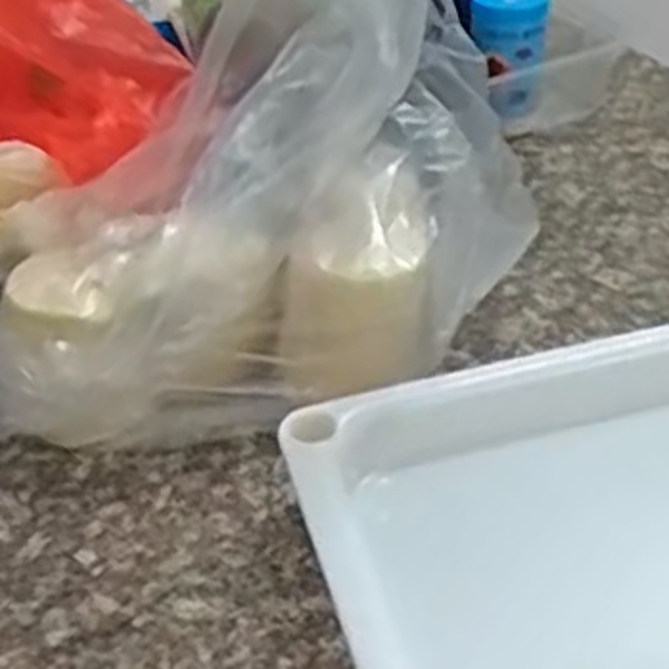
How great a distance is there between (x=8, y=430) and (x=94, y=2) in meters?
0.25

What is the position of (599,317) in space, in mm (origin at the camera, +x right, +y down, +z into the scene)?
(135, -9, 582)

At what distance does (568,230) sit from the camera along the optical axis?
2.110 ft

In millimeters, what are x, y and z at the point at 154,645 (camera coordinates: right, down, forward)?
(-69, 118, 430)

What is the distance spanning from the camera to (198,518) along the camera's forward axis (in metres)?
0.48

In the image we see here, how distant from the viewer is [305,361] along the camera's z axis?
19.77 inches

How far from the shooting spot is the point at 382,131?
521 mm

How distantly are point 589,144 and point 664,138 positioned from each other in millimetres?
47

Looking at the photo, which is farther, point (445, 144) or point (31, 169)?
point (31, 169)

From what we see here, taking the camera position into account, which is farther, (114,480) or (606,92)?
(606,92)

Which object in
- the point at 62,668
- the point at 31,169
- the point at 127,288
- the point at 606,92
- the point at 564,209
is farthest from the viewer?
the point at 606,92

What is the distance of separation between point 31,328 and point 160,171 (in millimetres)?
109

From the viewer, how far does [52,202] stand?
0.53m

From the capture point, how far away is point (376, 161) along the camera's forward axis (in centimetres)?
52.5

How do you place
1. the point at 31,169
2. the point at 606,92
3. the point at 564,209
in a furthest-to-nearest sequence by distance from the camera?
the point at 606,92 > the point at 564,209 > the point at 31,169

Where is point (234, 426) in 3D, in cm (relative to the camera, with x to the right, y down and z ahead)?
(-4.6, 4.3, 52.4)

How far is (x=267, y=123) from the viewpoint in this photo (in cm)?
51.8

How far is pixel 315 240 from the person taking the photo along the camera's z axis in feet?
1.66

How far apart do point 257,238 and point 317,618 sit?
0.16 meters

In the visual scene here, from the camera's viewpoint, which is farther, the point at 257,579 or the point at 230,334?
the point at 230,334

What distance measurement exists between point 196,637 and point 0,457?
0.14m

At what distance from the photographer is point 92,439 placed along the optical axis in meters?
0.52

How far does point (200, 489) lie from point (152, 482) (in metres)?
0.02
